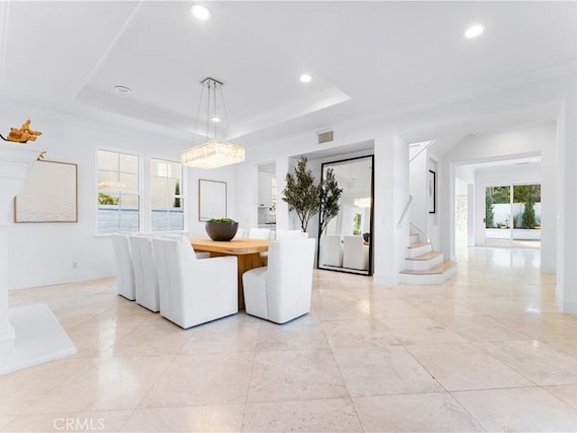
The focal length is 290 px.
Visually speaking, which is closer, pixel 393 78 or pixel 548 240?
pixel 393 78

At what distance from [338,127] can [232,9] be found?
2984 millimetres

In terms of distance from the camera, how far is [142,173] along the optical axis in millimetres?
5693

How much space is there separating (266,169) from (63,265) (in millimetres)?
4293

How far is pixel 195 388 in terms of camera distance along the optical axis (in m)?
1.79

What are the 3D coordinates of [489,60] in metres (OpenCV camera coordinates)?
(2.06, -1.60, 2.88)

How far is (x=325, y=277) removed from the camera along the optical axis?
16.5 ft

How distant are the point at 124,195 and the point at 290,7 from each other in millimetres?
4652

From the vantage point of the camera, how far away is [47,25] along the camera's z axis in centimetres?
253

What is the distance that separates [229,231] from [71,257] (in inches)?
118

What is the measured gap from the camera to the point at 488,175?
9.87m

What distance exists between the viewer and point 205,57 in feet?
10.8

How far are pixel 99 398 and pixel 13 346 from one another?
104cm

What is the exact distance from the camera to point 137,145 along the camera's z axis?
5594 millimetres

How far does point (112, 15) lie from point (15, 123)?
311cm

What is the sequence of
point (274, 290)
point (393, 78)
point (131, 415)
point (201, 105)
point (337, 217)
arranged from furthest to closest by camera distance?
point (337, 217) → point (201, 105) → point (393, 78) → point (274, 290) → point (131, 415)

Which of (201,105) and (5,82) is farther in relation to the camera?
(201,105)

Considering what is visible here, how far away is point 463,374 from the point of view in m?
1.87

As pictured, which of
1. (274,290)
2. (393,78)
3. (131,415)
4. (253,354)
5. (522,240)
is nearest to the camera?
(131,415)

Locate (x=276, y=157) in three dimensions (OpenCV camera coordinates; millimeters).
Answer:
(-245, -1238, 6122)

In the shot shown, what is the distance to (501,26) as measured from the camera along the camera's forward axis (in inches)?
93.7

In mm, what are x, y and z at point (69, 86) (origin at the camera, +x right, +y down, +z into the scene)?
(-2677, -1591, 3669)

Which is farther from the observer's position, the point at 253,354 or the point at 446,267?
the point at 446,267
